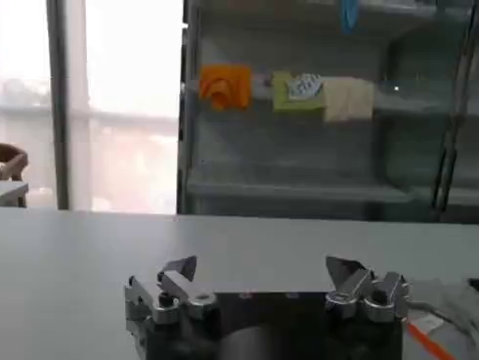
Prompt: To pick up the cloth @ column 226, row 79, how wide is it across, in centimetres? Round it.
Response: Around 18 cm

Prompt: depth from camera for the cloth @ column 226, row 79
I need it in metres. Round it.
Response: Around 1.12 m

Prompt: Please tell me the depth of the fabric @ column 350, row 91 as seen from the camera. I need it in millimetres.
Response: Around 1188 mm

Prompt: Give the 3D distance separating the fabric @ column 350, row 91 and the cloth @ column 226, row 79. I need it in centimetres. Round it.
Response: Around 46 cm

